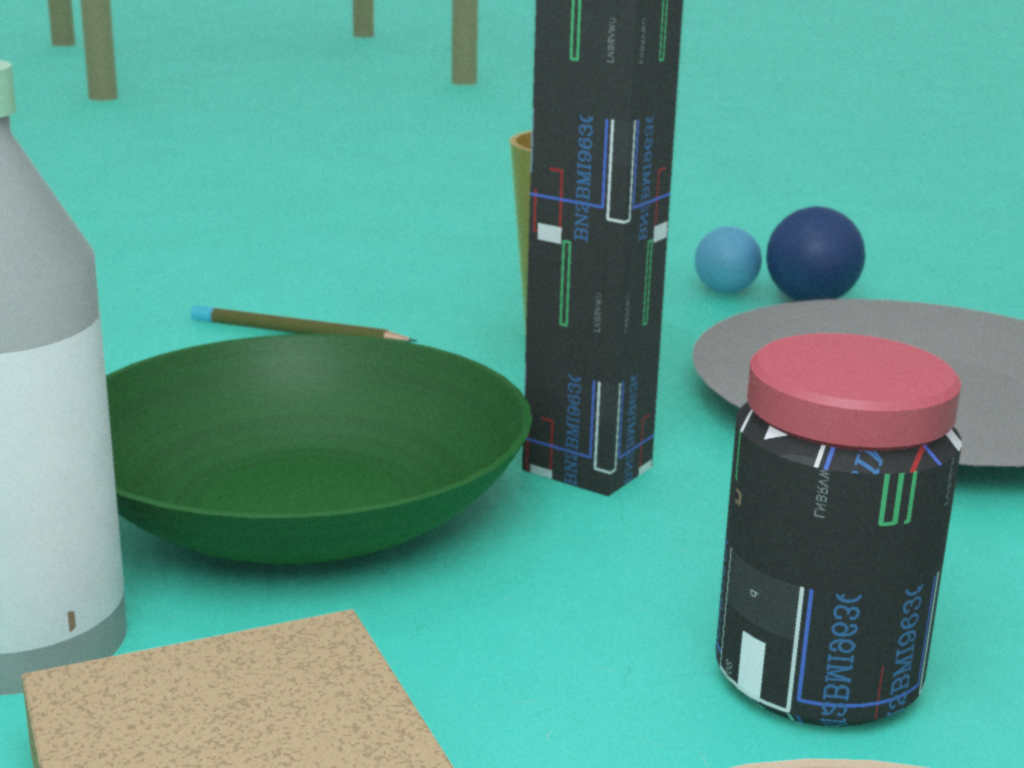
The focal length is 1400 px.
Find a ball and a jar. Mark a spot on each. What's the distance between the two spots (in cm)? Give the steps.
Ball: at (815, 254), depth ≈ 78.6 cm
Jar: at (837, 526), depth ≈ 39.8 cm
Difference in the image plane ≈ 13.8 cm
Depth difference = 78.6 - 39.8 = 38.8 cm
Distance = sqrt(difference in the image plane^2 + depth difference^2) = sqrt(13.8^2 + 38.8^2) = 41.2 cm
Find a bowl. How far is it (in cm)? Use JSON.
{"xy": [307, 443], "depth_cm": 60.1}
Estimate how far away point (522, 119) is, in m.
1.331
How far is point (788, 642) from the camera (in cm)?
41.6
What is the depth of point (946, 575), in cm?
51.9
